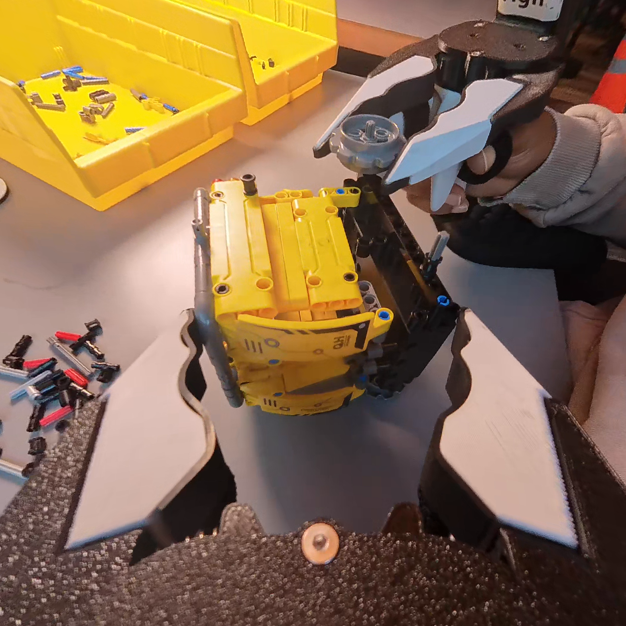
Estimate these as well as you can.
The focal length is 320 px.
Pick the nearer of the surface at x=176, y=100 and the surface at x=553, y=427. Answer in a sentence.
The surface at x=553, y=427 is in front.
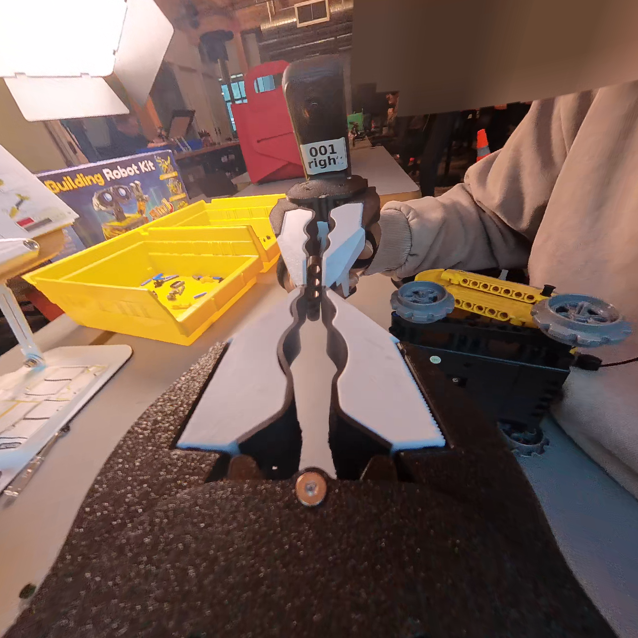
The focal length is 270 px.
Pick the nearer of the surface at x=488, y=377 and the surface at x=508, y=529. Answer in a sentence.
The surface at x=508, y=529 is in front.
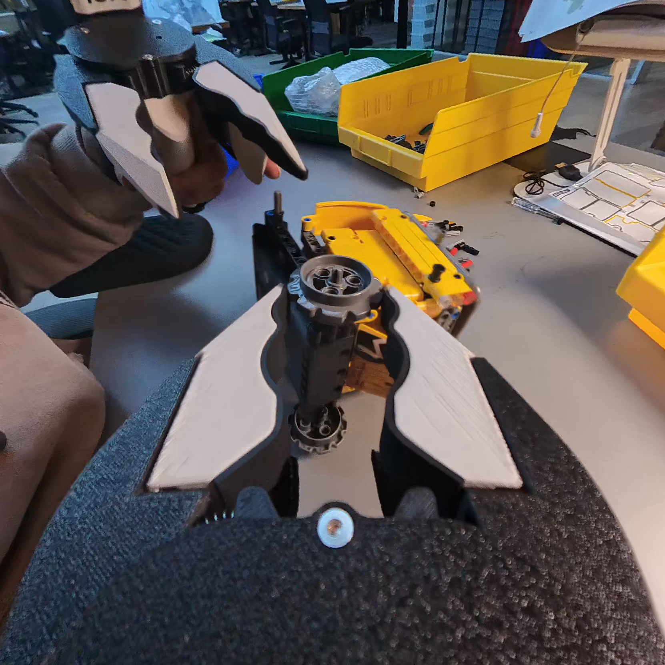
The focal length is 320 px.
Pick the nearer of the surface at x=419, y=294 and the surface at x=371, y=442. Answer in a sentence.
The surface at x=419, y=294 is in front.
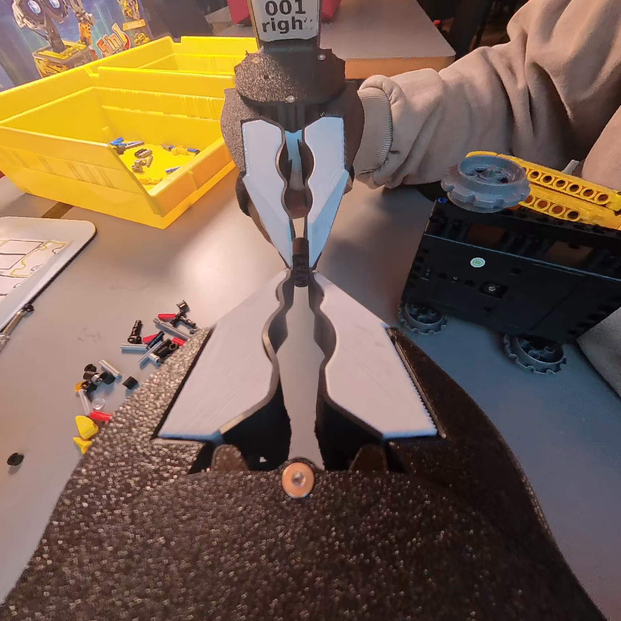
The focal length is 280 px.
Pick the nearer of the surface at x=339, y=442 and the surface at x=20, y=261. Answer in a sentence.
The surface at x=339, y=442 is in front.
